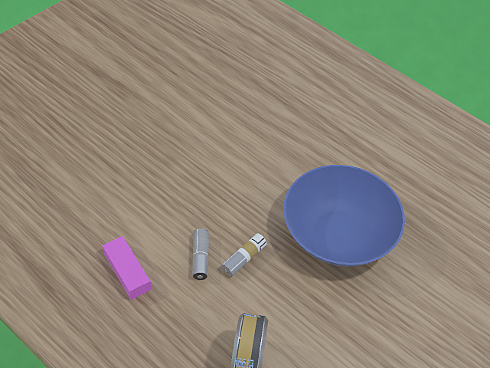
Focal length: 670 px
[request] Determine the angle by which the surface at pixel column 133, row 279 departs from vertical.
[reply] approx. 90 degrees
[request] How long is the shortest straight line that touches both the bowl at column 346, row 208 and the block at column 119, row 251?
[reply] approx. 19 cm
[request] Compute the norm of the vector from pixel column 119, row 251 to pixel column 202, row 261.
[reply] approx. 11 cm
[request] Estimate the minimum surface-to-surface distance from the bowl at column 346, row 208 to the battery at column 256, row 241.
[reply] approx. 4 cm
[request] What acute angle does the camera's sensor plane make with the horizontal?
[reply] approx. 37 degrees
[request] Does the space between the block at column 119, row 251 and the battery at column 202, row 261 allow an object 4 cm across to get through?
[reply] yes
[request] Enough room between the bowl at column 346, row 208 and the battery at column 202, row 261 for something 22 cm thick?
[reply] no
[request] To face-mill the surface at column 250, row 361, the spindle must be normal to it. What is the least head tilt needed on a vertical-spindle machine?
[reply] approx. 40 degrees
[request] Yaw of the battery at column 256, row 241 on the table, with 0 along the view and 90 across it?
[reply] approx. 40 degrees
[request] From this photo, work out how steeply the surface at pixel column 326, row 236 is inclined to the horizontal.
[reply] approx. 0 degrees
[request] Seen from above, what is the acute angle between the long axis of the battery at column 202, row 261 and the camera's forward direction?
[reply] approx. 4 degrees
